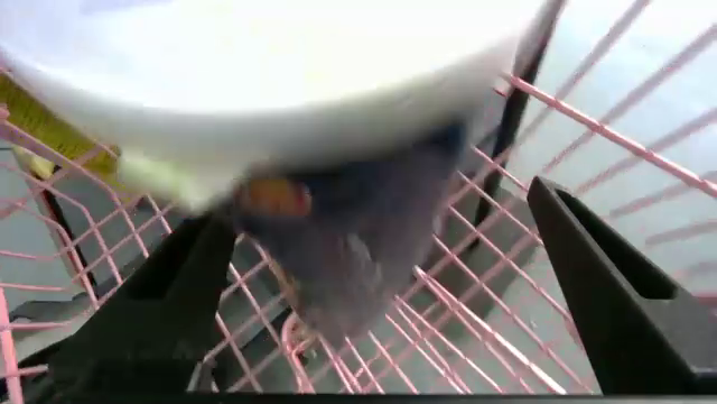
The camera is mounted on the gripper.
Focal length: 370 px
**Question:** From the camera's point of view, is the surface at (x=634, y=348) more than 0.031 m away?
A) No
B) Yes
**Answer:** B)

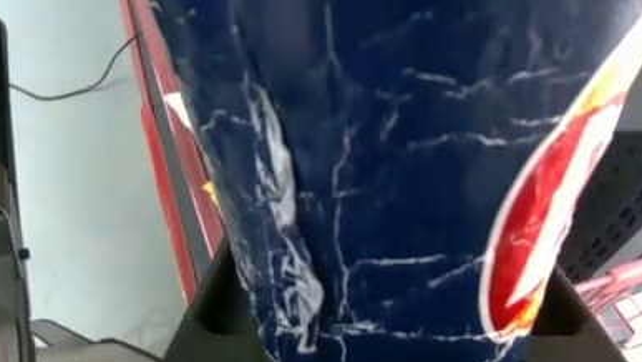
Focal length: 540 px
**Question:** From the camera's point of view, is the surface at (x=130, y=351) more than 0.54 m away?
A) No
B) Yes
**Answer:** B)

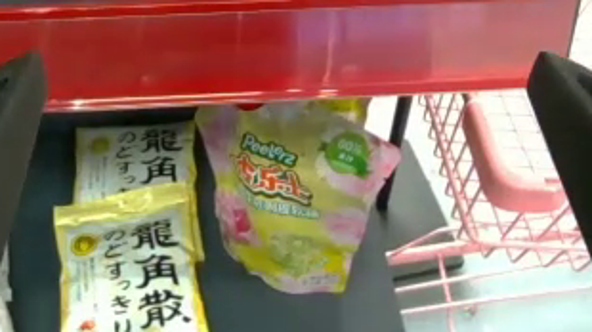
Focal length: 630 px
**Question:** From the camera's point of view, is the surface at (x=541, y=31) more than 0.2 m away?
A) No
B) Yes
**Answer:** B)

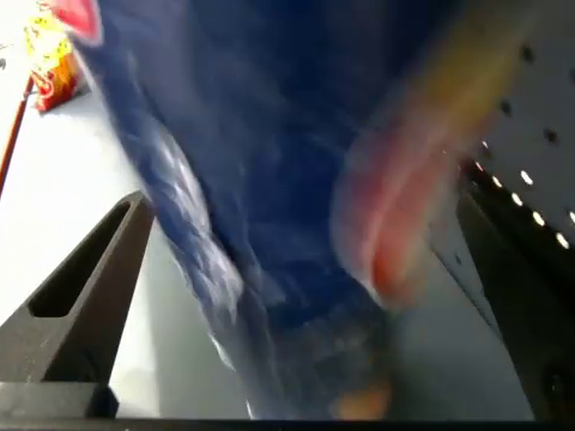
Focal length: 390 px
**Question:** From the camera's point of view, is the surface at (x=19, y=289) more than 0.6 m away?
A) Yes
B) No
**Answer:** B)

